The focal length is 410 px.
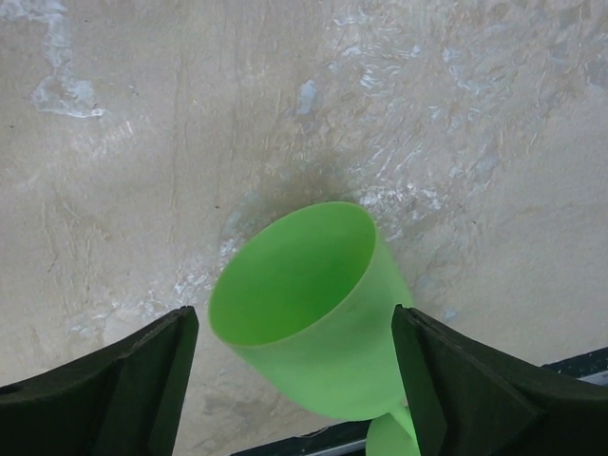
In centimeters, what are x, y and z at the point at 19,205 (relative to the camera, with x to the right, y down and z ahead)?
(-14.7, -1.2, 21.1)

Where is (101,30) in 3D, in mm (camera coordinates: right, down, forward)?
(-90, -87, 182)

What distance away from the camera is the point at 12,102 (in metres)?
0.192

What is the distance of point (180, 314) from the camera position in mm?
129

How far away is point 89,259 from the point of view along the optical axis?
0.734 ft

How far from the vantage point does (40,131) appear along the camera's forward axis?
0.197m

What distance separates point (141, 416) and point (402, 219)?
0.162m

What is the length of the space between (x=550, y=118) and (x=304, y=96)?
0.122 m

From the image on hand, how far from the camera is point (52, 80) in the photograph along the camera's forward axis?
0.620 feet

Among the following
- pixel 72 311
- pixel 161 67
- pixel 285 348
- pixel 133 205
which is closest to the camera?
pixel 285 348

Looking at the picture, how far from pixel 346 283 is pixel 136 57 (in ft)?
0.473

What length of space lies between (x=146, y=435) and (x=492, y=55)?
203 mm

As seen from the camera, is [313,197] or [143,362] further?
[313,197]

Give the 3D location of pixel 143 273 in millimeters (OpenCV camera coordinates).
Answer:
(-89, 25, 228)

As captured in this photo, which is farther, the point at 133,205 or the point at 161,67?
the point at 133,205

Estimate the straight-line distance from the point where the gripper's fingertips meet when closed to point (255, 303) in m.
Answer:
0.055

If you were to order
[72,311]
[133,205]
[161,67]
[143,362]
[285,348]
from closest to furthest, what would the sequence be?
[143,362] → [285,348] → [161,67] → [133,205] → [72,311]

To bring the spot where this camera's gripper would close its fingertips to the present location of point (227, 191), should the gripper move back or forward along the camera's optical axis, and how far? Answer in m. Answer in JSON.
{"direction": "forward", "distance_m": 0.064}

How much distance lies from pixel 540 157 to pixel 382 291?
4.79 inches

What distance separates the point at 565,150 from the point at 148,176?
0.212m

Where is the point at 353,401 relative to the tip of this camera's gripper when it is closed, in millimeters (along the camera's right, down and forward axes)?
(23, 43, 19)

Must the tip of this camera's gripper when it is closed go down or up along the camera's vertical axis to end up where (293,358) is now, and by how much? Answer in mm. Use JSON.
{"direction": "down", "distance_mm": 20}

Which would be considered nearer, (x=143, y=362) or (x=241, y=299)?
(x=143, y=362)

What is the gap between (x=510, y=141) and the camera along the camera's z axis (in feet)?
0.679

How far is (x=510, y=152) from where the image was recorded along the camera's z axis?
0.209 meters

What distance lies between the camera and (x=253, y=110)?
0.646 feet

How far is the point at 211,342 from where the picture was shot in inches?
9.73
